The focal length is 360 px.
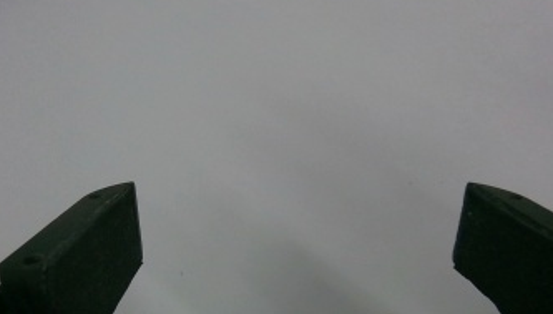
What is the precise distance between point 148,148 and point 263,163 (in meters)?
0.056

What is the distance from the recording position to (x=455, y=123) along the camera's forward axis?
0.194 meters

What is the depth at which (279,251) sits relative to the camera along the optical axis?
14.6cm

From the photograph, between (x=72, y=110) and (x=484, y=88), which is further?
(x=484, y=88)

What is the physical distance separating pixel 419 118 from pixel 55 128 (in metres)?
0.189

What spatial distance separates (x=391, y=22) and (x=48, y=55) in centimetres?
21.6

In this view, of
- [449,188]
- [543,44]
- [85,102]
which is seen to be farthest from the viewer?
[543,44]

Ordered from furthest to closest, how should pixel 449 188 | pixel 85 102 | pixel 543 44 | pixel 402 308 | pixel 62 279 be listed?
pixel 543 44, pixel 85 102, pixel 449 188, pixel 402 308, pixel 62 279

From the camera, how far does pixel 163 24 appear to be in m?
0.235

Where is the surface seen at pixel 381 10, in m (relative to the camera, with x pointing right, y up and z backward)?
(0.071, 0.100, -0.253)

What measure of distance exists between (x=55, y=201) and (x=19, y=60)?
0.354 feet

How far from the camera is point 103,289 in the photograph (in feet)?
0.247

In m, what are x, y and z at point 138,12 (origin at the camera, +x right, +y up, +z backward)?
(-0.092, 0.096, -0.241)

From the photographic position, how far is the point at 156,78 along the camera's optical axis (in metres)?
0.204

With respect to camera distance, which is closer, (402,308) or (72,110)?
(402,308)

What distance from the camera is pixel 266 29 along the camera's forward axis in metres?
0.235

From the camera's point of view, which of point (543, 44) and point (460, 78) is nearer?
point (460, 78)

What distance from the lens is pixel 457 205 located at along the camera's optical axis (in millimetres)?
165

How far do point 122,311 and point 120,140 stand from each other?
3.31 inches

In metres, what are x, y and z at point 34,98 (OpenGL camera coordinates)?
(-0.131, 0.031, -0.191)

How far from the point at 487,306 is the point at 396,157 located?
0.074m

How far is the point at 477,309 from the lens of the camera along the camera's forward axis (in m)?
0.137

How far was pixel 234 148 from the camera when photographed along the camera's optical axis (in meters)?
0.176
